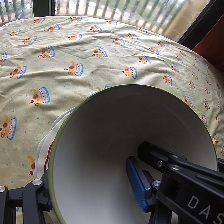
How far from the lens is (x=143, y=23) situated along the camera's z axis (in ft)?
1.828

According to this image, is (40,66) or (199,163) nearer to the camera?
(199,163)

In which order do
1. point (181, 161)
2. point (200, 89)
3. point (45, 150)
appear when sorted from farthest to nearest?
point (200, 89)
point (45, 150)
point (181, 161)

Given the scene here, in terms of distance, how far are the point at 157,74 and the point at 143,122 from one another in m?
0.232

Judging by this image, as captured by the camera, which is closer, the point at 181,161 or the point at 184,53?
the point at 181,161

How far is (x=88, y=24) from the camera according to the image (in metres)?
0.314

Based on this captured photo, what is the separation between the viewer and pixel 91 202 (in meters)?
0.085

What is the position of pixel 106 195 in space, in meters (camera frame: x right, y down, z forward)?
(-0.003, 0.075, 0.100)

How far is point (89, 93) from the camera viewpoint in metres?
0.220

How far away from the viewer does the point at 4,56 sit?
19.8cm

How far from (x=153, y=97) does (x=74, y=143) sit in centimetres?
7.1

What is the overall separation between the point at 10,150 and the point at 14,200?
0.440 ft

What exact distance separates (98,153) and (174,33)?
0.819 metres

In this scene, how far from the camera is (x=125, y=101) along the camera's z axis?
4.03 inches

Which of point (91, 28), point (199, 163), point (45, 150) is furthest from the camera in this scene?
point (91, 28)

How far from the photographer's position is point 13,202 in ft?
0.158

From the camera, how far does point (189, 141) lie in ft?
0.346

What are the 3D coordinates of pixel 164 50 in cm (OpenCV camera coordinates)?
(18.4, -21.2, 38.0)

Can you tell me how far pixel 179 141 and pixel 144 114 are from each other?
0.046 meters

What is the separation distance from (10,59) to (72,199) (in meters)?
0.294

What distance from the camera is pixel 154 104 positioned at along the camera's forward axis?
0.107 m

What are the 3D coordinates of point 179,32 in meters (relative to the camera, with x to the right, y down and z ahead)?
(0.422, -0.485, 0.591)

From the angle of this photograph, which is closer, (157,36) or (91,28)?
(91,28)
